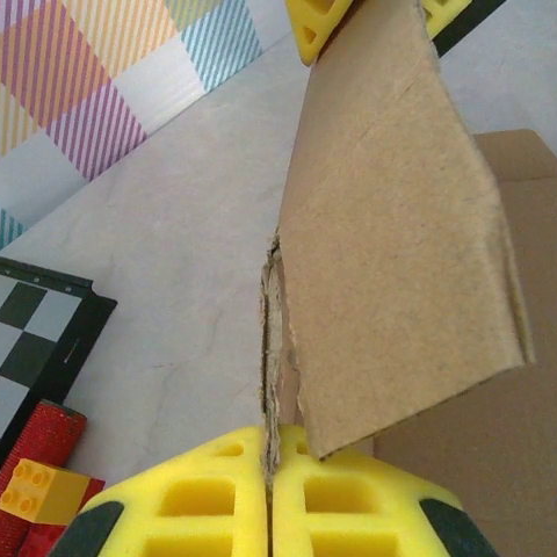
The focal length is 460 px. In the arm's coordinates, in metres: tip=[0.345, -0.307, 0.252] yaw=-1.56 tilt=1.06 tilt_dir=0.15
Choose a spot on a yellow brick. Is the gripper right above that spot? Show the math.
Yellow brick: at (42, 489)
Spot straight below the gripper: (360, 536)
Gap right in the image ≈ -0.193 m
Gap up in the image ≈ 0.028 m
Image right, in the arm's axes = (cos(yaw), sin(yaw)) = (cos(-1.56), sin(-1.56)) = (0.011, -1.000)
Image up, in the arm's axes = (-sin(yaw), cos(yaw)) = (1.000, 0.011)
Move = gap right · image right + gap up · image up = -0.193 · (0.011, -1.000) + 0.028 · (1.000, 0.011) = (0.026, 0.193) m
Target = tip + move = (0.345, -0.307) + (0.026, 0.193) = (0.371, -0.114) m
Distance to move = √(0.026² + 0.193²) = 0.195 m
Lined up (within 0.02 m)? 0.195 ≥ 0.02, so no
